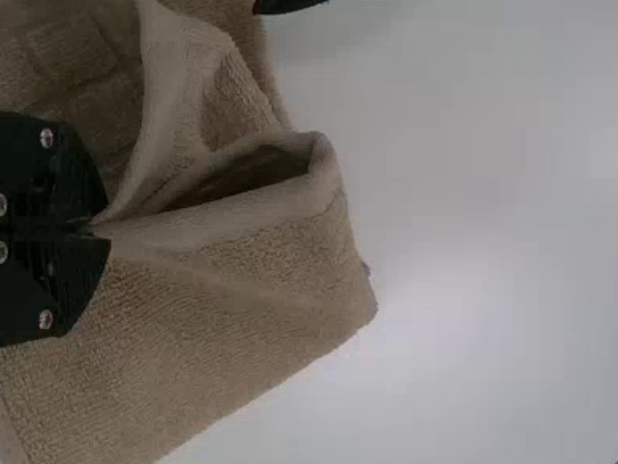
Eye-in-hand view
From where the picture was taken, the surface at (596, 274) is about 0.482 metres away.
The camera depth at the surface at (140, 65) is 0.267 metres.
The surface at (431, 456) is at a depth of 0.420 metres.
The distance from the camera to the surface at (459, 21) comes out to 0.369 metres.
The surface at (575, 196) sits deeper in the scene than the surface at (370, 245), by 0.088 metres.
